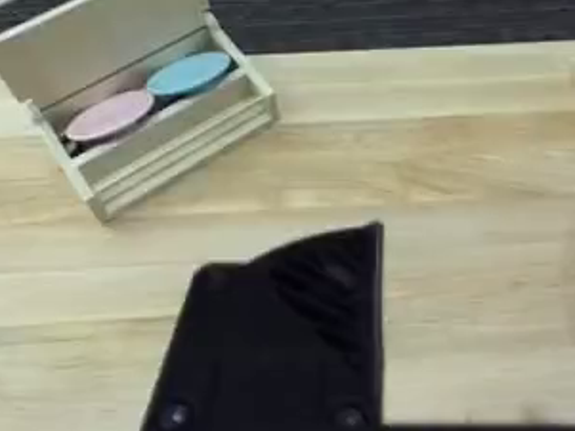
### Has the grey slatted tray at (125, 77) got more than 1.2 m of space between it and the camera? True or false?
false

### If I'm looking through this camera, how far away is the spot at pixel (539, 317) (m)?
0.542 m or so.

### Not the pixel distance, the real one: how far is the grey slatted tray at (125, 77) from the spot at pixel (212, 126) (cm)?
Around 9.5 cm, point to point.

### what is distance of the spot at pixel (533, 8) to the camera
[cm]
About 187.2 cm from the camera.

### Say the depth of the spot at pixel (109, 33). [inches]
Looks like 24.8 in.

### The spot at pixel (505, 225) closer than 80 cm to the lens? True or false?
true

